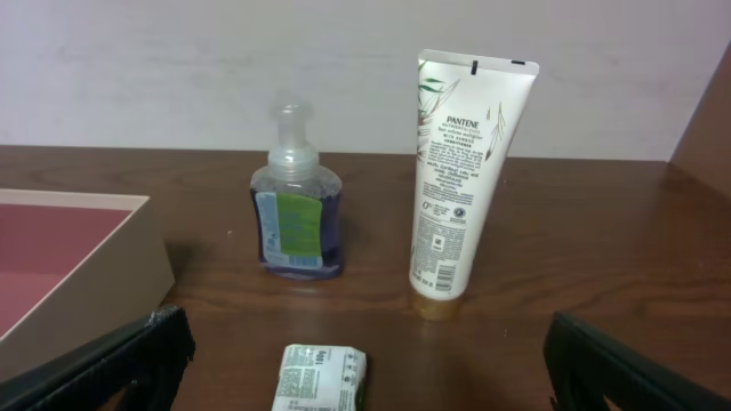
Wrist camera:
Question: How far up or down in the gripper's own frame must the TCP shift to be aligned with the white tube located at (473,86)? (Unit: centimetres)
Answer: Up: 4.3 cm

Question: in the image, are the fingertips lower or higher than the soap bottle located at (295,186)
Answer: Lower

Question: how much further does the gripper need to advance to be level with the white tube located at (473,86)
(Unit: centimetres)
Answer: 16.6 cm

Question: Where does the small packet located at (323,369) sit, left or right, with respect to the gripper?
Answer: Left

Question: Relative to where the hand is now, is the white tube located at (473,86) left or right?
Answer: Right

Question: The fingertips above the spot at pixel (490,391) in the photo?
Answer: Yes

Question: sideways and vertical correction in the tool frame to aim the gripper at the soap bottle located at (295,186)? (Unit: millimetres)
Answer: Left: 56 mm, down: 41 mm

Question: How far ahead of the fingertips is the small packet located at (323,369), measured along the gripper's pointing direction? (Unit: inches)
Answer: 4.0 in

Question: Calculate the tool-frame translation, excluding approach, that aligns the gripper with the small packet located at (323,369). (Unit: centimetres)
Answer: Left: 2.6 cm, down: 12.7 cm

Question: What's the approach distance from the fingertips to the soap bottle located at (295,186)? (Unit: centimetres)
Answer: 20.8 cm

